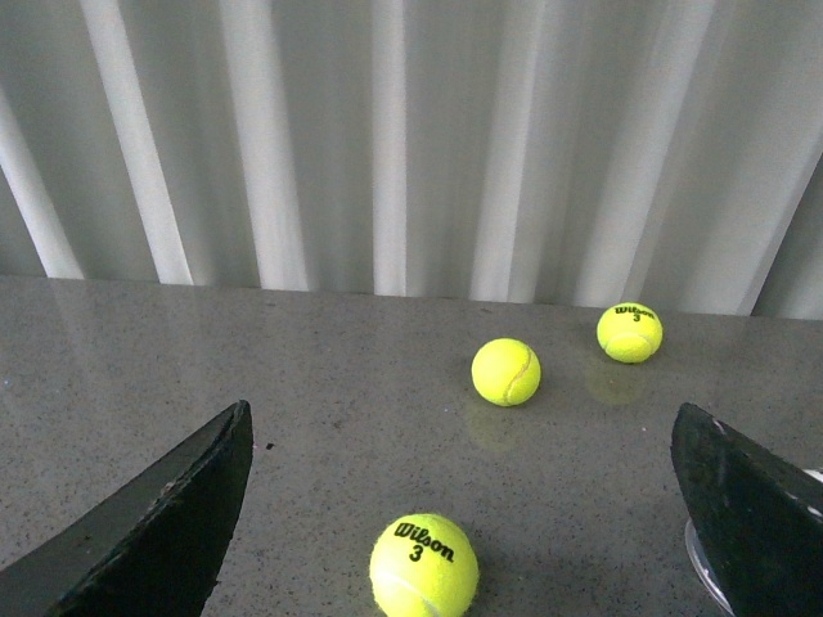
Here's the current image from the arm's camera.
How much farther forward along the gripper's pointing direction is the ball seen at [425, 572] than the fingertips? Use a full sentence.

Projected onto the approach axis, the distance from the fingertips to the ball seen at [425, 572] comes to 4.2 inches.

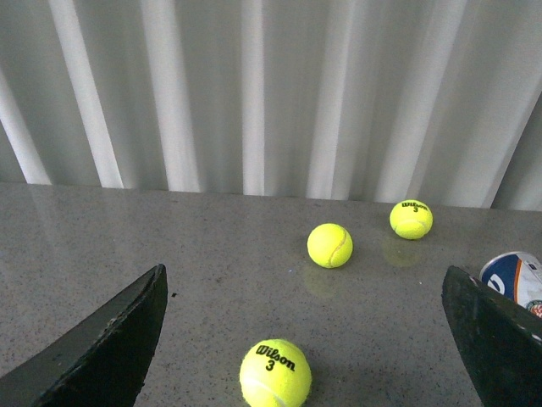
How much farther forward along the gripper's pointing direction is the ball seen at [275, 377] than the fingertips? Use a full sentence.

Projected onto the approach axis, the distance from the fingertips to the ball seen at [275, 377] comes to 4.1 inches.

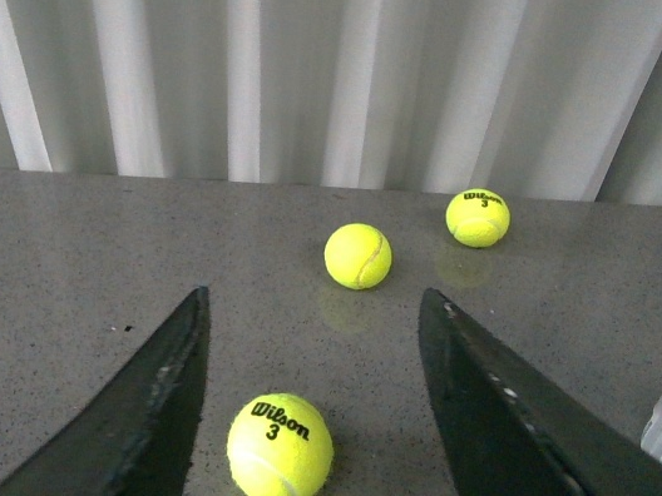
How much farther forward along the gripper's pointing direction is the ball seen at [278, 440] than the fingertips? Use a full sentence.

Projected onto the approach axis, the distance from the fingertips to the ball seen at [278, 440] comes to 4.5 inches.

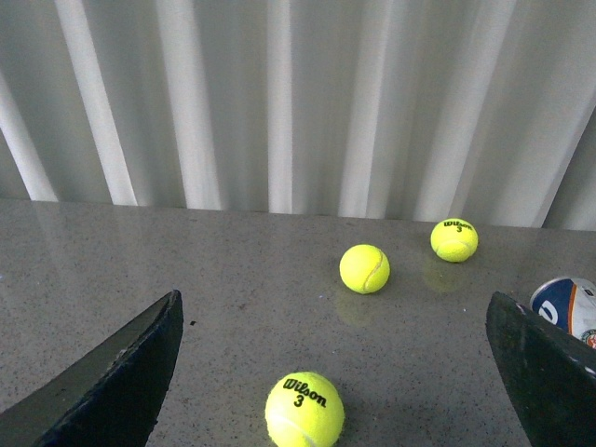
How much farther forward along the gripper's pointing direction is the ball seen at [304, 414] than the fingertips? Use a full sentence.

Projected onto the approach axis, the distance from the fingertips to the ball seen at [304, 414] comes to 4.1 inches.

